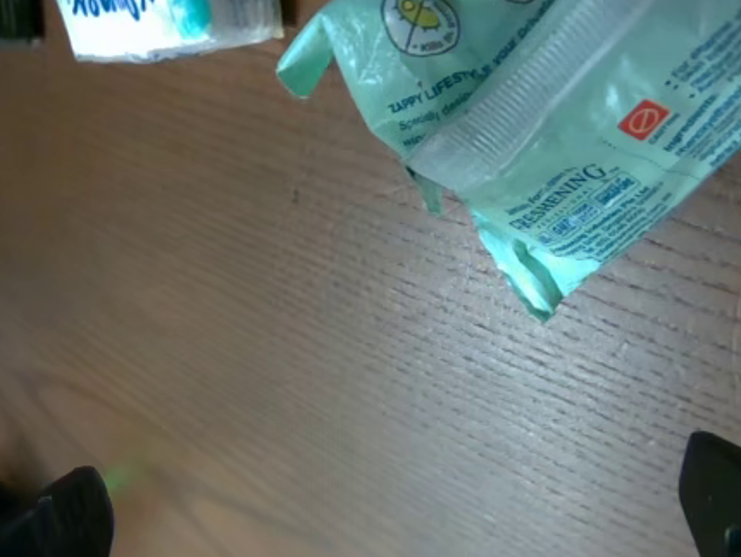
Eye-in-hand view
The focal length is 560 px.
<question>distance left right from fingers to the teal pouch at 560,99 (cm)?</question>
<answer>About 2.5 centimeters right, I think.</answer>
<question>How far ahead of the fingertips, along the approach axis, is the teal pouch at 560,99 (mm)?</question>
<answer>The teal pouch at 560,99: 6 millimeters.</answer>
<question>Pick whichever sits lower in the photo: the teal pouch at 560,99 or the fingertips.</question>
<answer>The fingertips are lower in the photo.</answer>
